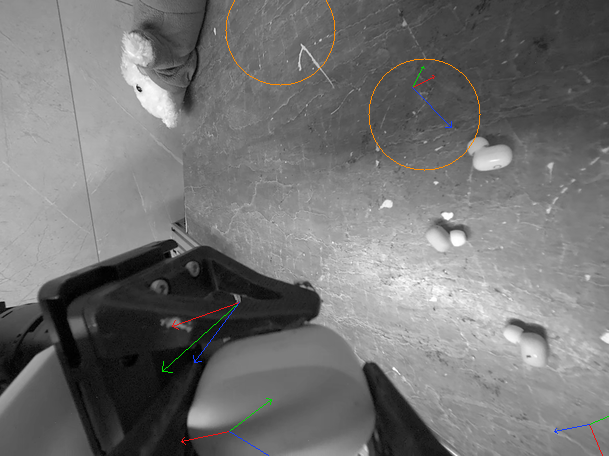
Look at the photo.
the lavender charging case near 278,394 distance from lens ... 72 mm.
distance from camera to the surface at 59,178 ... 470 mm.
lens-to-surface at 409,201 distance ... 242 mm.
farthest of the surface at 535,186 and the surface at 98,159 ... The surface at 98,159.
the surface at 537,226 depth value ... 190 mm.
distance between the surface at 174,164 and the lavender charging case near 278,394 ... 674 mm.
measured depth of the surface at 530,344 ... 192 mm.
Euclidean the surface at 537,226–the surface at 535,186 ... 25 mm.
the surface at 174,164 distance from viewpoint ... 627 mm.
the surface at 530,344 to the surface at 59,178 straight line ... 724 mm.
